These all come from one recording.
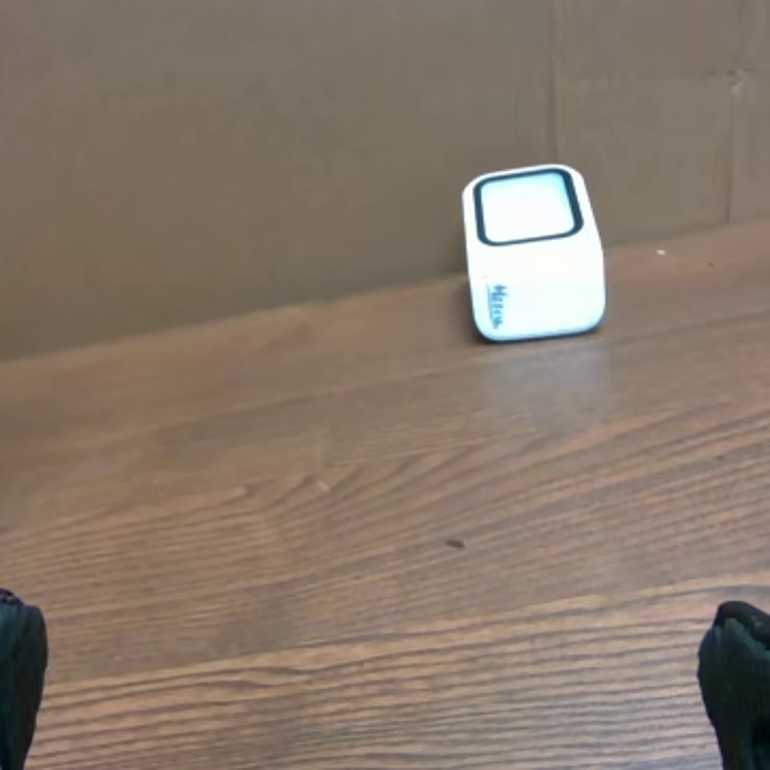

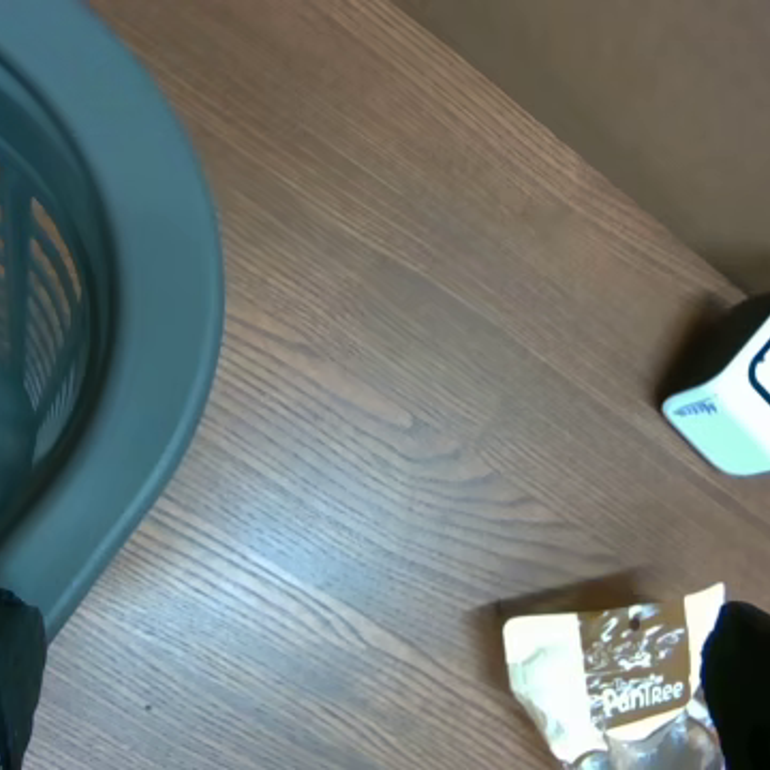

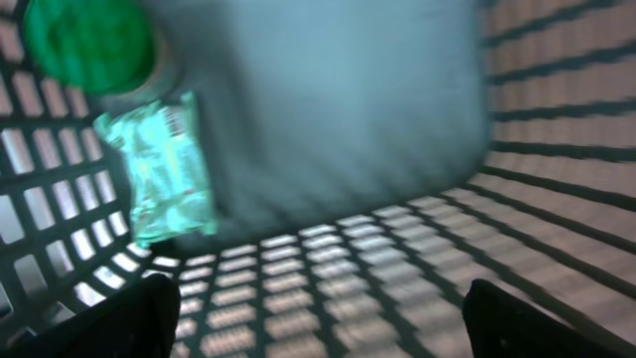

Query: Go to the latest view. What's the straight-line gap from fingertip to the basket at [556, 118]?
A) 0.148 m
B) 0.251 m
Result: B)
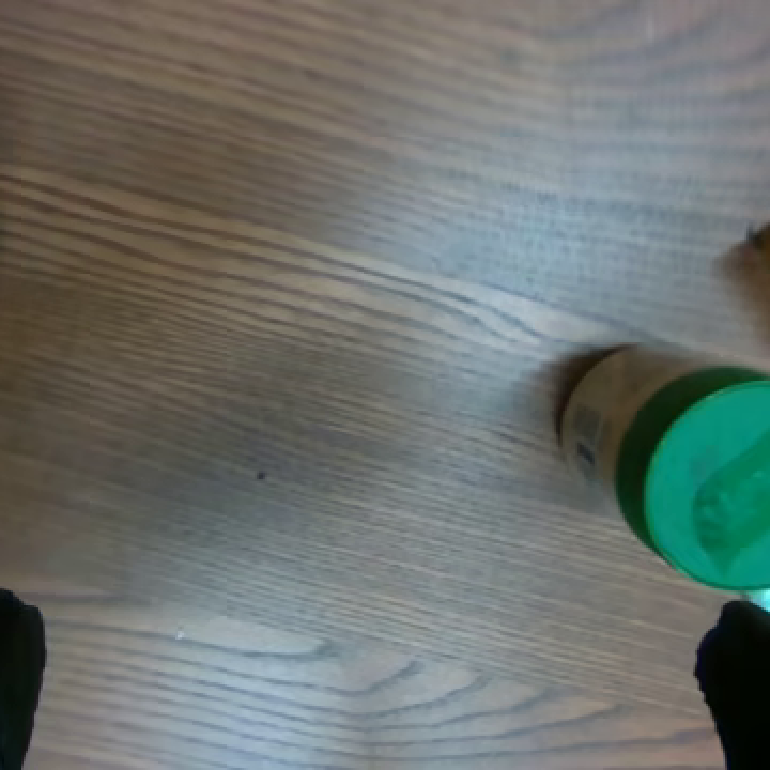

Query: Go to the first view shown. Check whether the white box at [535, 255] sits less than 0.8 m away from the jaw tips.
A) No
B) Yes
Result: B)
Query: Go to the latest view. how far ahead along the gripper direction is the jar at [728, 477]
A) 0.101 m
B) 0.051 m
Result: A)
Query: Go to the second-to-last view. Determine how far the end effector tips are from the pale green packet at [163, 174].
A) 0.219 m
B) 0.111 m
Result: A)
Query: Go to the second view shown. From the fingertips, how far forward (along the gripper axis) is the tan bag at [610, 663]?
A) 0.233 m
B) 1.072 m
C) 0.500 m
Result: A)
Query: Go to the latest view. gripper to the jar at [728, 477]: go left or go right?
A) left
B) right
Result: B)
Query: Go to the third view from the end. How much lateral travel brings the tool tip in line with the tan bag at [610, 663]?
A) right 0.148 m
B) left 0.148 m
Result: A)
